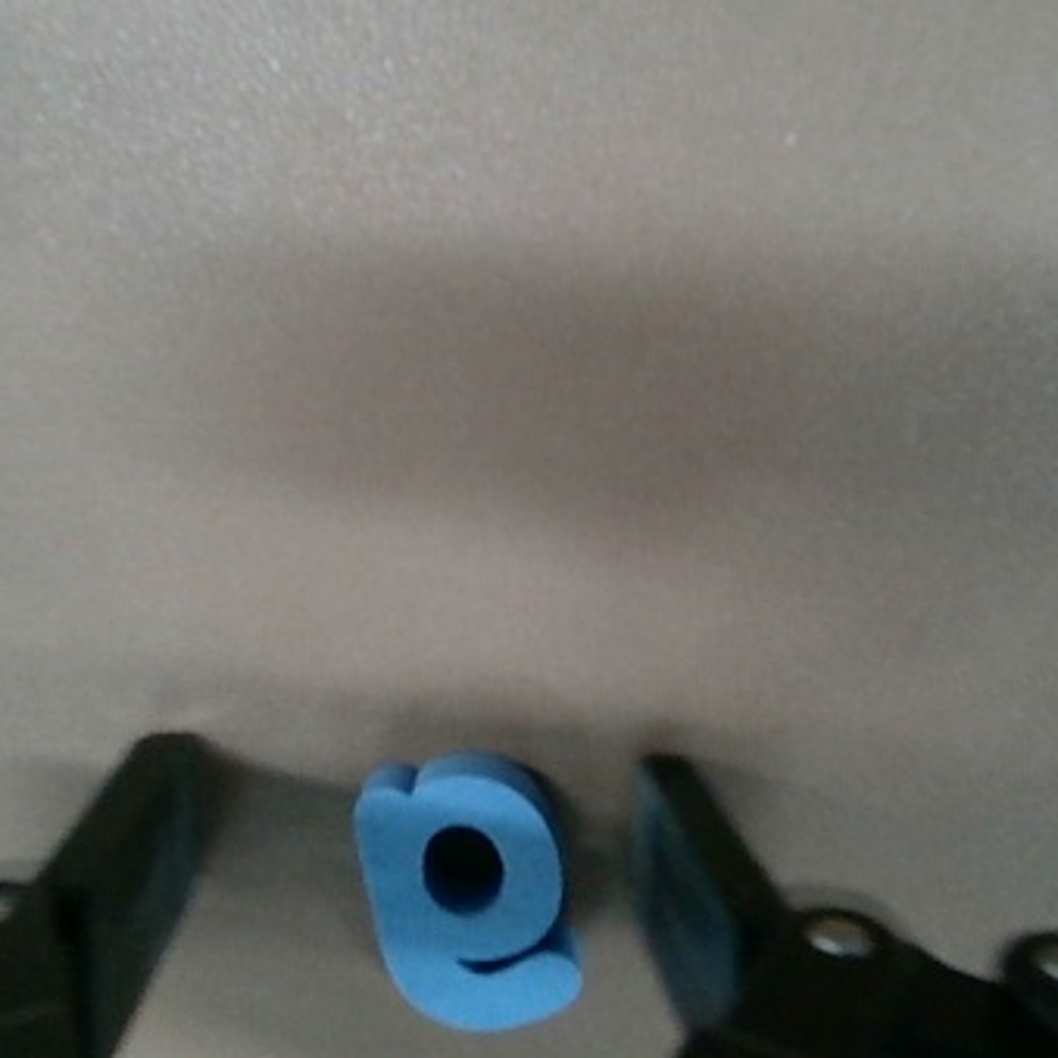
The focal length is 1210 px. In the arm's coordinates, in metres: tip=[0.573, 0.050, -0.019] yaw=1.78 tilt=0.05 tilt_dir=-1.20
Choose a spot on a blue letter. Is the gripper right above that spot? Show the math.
Blue letter: at (463, 891)
Going straight down, the gripper lands at: (417, 832)
Offset right in the picture ≈ 0.008 m
Offset up in the picture ≈ -0.001 m
Picture right, in the arm's axes = (cos(yaw), sin(yaw)) = (cos(1.78), sin(1.78)) = (-0.208, 0.978)
Picture up, in the arm's axes = (-sin(yaw), cos(yaw)) = (-0.978, -0.208)
Move = offset right × picture right + offset up × picture up = 0.008 × (-0.208, 0.978) + (-0.001) × (-0.978, -0.208) = (-0.001, 0.008) m
Target = tip + move = (0.573, 0.050) + (-0.001, 0.008) = (0.572, 0.058) m
Length of the move = √((-0.001)² + 0.008²) = 0.008 m
Lined up (within 0.02 m)? 0.008 < 0.02, so yes
